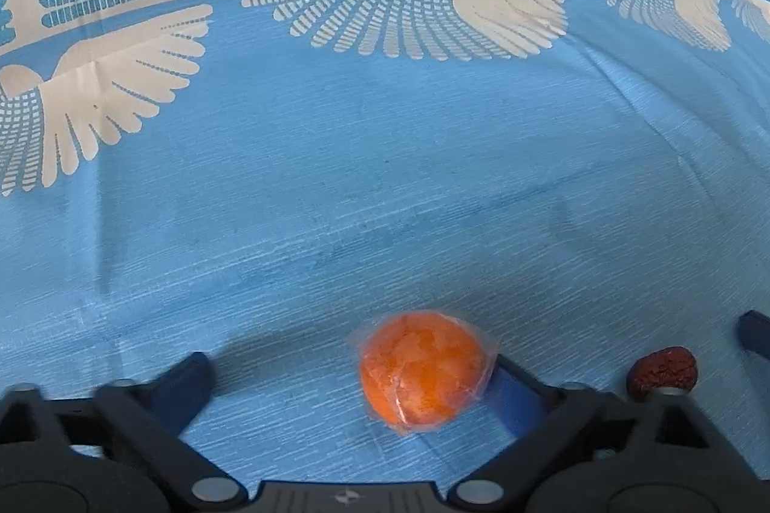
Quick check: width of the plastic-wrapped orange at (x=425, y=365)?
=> 3.7 cm
